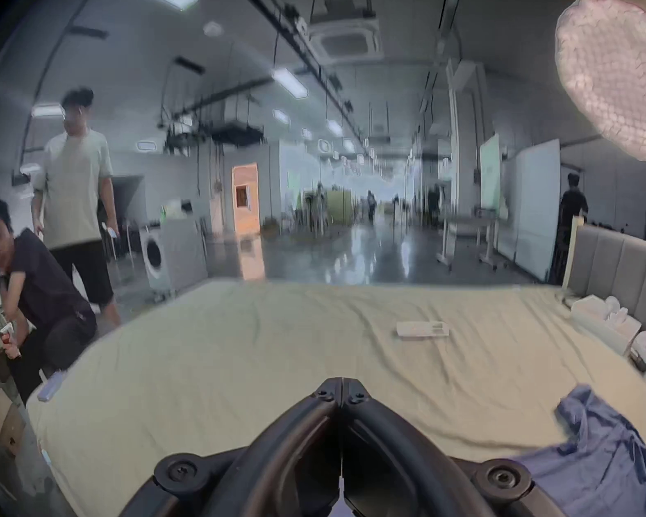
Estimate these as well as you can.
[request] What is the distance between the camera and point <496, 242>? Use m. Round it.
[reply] 3.72
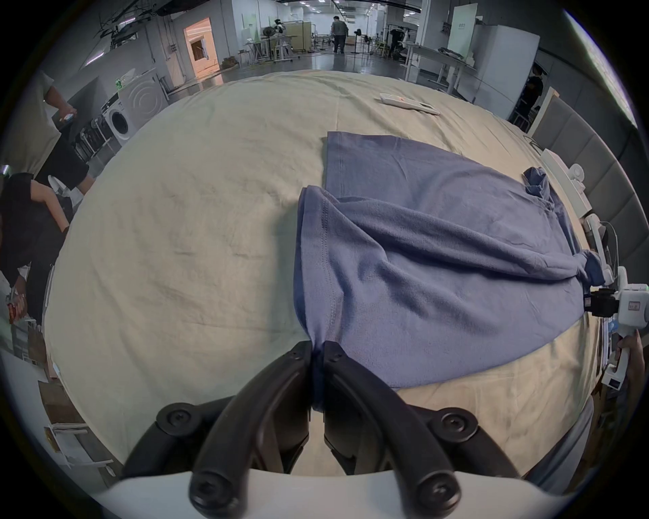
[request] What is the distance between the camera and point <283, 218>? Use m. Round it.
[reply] 0.18
